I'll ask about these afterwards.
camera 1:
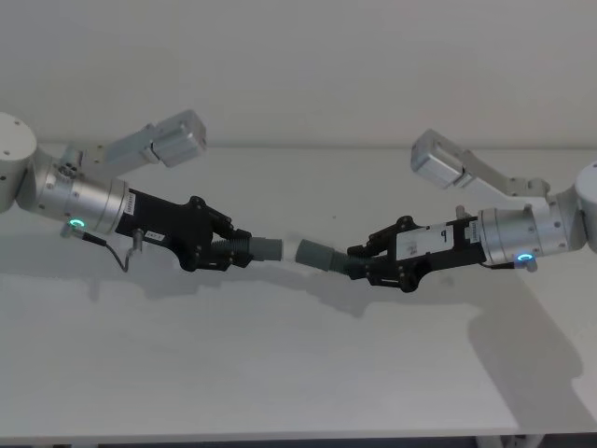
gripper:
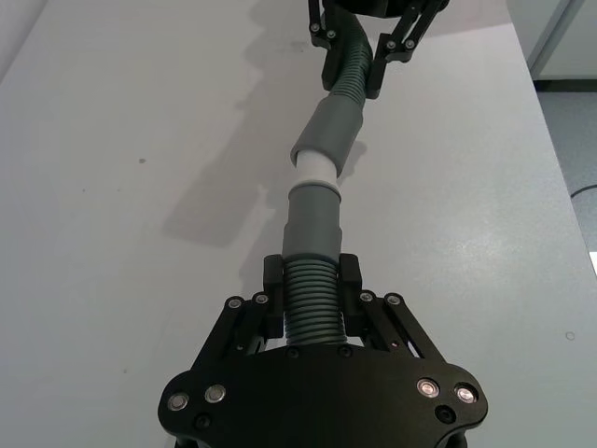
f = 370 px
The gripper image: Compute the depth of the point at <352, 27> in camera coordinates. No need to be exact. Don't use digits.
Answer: Two hundred eleven millimetres.
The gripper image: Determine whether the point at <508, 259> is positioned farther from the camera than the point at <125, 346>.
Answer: Yes.
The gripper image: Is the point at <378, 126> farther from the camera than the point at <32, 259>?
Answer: Yes.
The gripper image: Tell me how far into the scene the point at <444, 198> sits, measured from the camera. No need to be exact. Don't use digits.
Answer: Two hundred sixty-four millimetres.
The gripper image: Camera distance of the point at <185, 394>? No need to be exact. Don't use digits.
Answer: Ninety-nine millimetres.
